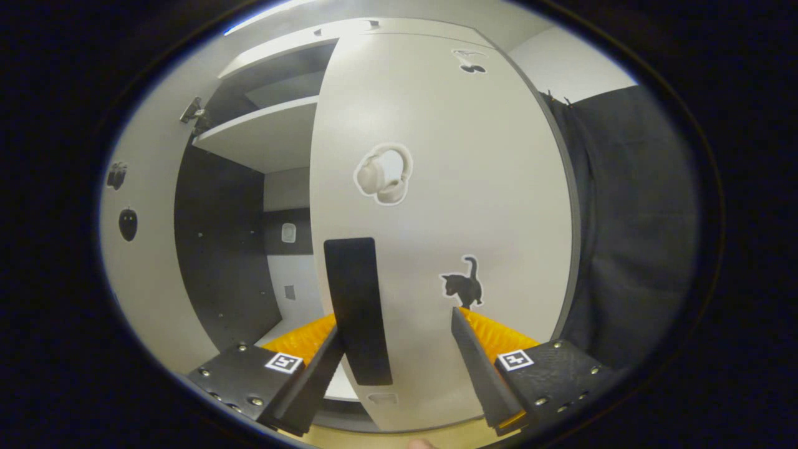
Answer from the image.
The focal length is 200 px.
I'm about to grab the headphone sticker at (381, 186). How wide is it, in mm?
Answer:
37 millimeters
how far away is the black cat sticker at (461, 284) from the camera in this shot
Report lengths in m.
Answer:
0.14 meters
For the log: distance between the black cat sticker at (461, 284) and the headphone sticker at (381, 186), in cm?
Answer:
10 centimeters
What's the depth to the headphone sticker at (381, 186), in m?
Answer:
0.13 meters
